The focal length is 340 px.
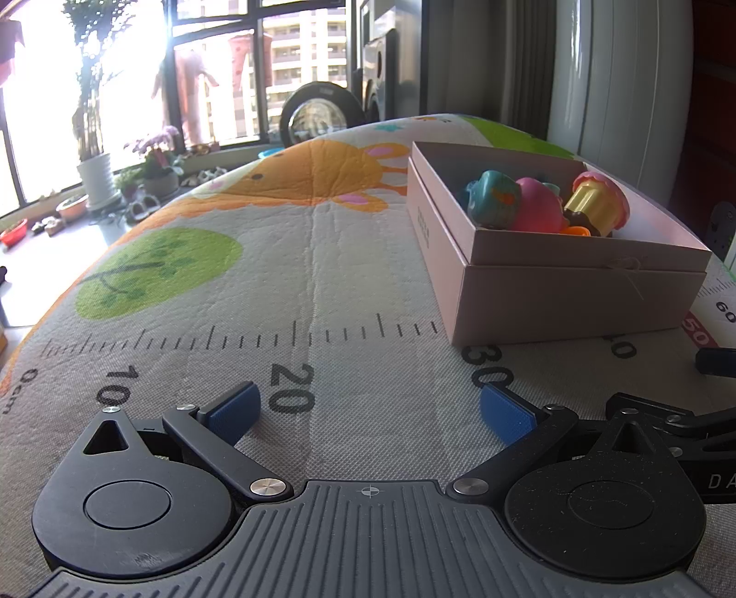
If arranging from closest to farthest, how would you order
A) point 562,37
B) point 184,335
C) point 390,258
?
point 184,335 < point 390,258 < point 562,37

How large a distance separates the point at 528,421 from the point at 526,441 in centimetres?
2.3

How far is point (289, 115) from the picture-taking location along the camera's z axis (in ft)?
5.18

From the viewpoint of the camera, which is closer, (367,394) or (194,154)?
(367,394)

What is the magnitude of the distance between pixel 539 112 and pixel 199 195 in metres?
0.75

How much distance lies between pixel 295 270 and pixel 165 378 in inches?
4.76

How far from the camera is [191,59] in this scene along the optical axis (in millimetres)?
1821

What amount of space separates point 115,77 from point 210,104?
884mm

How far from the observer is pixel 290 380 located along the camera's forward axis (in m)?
0.17

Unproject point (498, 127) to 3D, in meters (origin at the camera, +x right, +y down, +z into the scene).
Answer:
(0.230, -0.317, 0.529)

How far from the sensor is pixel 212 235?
295 millimetres

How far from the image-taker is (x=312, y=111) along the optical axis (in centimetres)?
155.0

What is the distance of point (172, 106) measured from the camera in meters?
1.98

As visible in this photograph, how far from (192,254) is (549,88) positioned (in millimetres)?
796

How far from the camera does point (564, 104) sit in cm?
55.8

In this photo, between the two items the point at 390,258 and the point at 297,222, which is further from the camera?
the point at 297,222

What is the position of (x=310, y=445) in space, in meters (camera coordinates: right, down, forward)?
(-0.025, 0.061, 0.137)

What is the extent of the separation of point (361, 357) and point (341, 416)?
0.04 metres

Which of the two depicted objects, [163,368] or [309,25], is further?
[309,25]

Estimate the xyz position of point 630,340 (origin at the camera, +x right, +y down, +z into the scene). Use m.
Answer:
(0.176, 0.025, 0.183)

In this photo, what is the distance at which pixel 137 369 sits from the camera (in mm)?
160

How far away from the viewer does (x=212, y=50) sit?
5.990 ft

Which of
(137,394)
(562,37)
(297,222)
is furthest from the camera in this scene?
(562,37)
